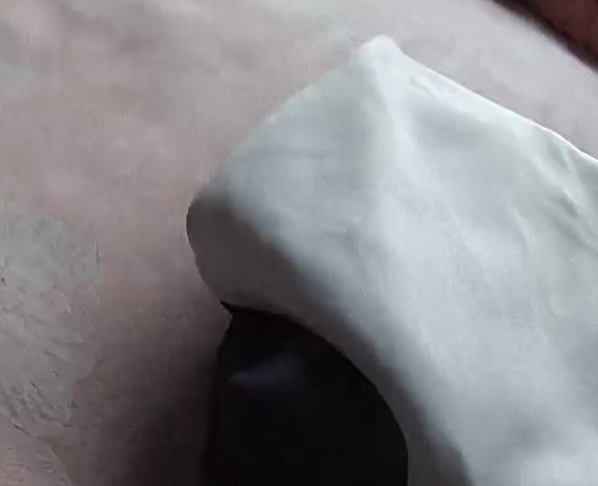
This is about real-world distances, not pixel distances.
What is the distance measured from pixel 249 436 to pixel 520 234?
102 millimetres

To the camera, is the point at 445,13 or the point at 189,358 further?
the point at 445,13

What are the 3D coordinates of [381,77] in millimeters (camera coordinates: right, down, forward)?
(24, -55, 174)

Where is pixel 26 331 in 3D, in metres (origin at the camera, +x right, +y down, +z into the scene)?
(-0.064, 0.016, 0.117)

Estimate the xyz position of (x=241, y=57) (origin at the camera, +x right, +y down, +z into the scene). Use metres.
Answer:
(-0.031, -0.090, 0.259)

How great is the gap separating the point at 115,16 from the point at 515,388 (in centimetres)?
24.2

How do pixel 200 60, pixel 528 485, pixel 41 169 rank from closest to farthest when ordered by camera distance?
pixel 528 485, pixel 41 169, pixel 200 60

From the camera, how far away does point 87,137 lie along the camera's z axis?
0.581ft

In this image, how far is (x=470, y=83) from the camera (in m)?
0.386

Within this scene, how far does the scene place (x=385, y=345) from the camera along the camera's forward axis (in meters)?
0.096

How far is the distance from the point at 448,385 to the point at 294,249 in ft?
0.127

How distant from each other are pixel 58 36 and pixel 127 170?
97 mm

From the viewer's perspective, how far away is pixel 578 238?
16.7 cm

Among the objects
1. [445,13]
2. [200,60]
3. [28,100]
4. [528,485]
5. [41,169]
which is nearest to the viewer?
[528,485]

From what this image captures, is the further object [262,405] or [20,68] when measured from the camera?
[20,68]

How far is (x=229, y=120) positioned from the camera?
8.44 inches

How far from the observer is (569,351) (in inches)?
5.00

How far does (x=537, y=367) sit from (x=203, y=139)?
140 mm

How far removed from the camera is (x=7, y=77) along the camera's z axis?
0.603 feet

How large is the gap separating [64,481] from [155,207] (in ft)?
0.288

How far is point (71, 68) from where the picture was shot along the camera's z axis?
20.2 centimetres

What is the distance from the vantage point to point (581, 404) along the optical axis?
0.115 meters

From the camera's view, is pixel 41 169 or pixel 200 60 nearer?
pixel 41 169
